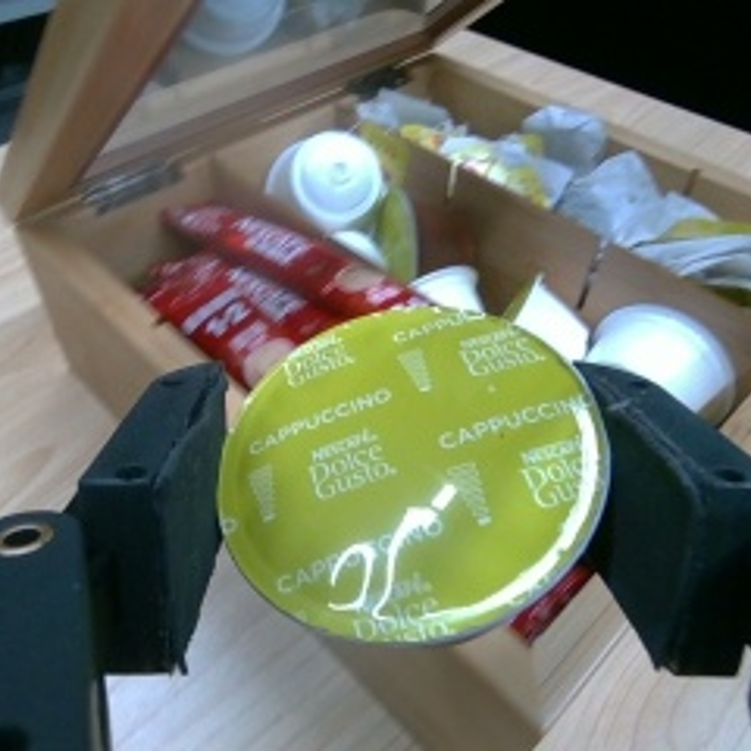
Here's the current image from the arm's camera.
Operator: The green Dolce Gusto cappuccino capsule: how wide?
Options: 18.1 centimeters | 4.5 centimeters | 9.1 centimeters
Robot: 4.5 centimeters
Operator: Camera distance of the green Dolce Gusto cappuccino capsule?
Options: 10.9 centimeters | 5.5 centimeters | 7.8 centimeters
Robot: 7.8 centimeters
